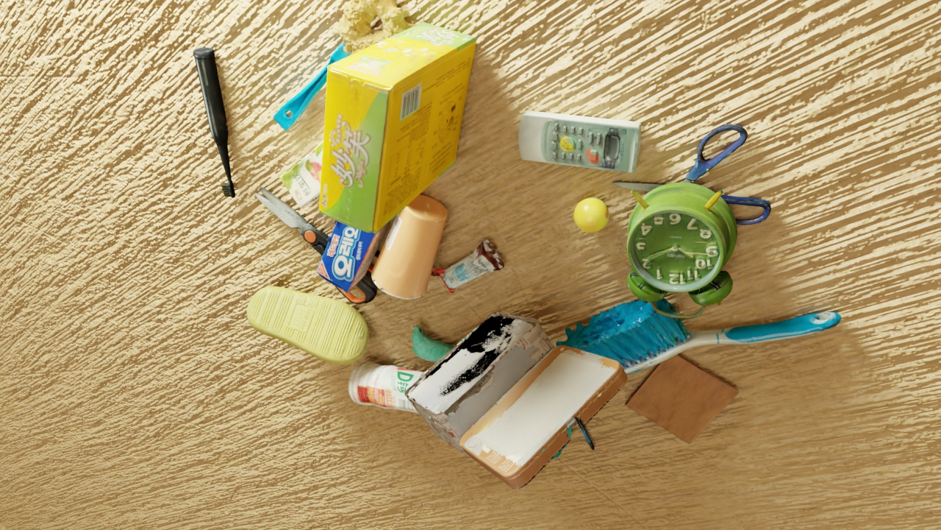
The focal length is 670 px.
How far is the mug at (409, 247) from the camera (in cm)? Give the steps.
Edges: (426, 196), (393, 297)
Actual span across the line of sight ≈ 13.9 cm
Apparent span = √((426 − 393)² + (297 − 196)²) = 106 px
Depth = focal length × actual span ÷ apparent span = 670 × 13.9 ÷ 106 = 87.9 cm
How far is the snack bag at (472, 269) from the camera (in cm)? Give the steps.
Edges: (444, 284), (498, 252)
Actual span across the line of sight ≈ 8.4 cm
Apparent span = √((498 − 444)² + (284 − 252)²) = 63 px
Depth = focal length × actual span ÷ apparent span = 670 × 8.4 ÷ 63 = 89.3 cm
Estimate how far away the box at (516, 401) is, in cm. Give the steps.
Edges: (490, 472), (605, 357)
Actual span across the line of sight ≈ 19.5 cm
Apparent span = √((605 − 490)² + (472 − 357)²) = 163 px
Depth = focal length × actual span ÷ apparent span = 670 × 19.5 ÷ 163 = 80.2 cm
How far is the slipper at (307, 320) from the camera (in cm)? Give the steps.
Edges: (250, 297), (367, 344)
Actual span across the line of sight ≈ 19.2 cm
Apparent span = √((367 − 250)² + (344 − 297)²) = 126 px
Depth = focal length × actual span ÷ apparent span = 670 × 19.2 ÷ 126 = 102.1 cm
